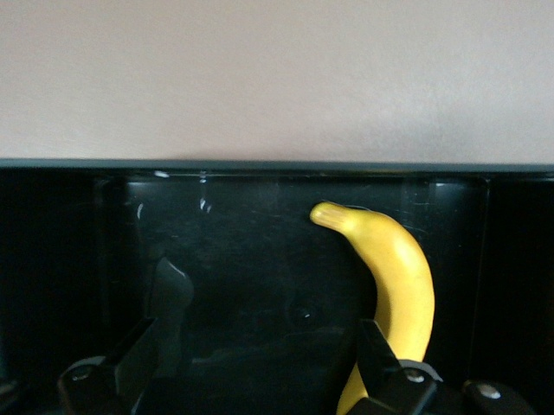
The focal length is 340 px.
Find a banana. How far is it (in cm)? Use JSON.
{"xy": [387, 248], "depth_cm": 23.0}
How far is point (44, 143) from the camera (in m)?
0.228
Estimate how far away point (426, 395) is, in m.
0.095
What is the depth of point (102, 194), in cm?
23.6
